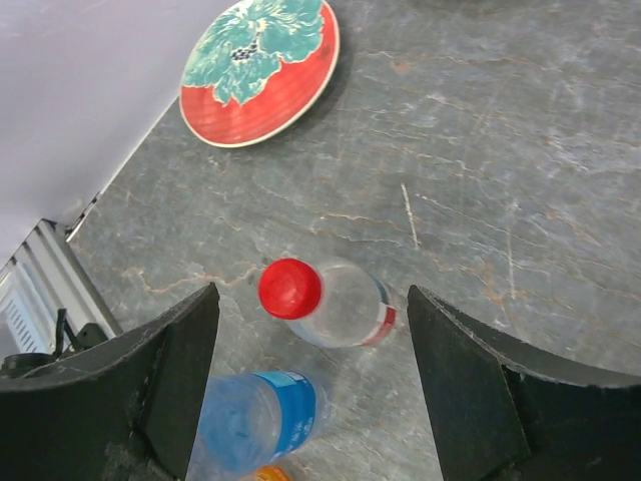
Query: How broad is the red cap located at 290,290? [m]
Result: 0.033m
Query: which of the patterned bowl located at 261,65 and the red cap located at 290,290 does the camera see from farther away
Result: The patterned bowl
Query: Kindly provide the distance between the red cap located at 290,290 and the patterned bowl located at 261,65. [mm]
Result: 376mm
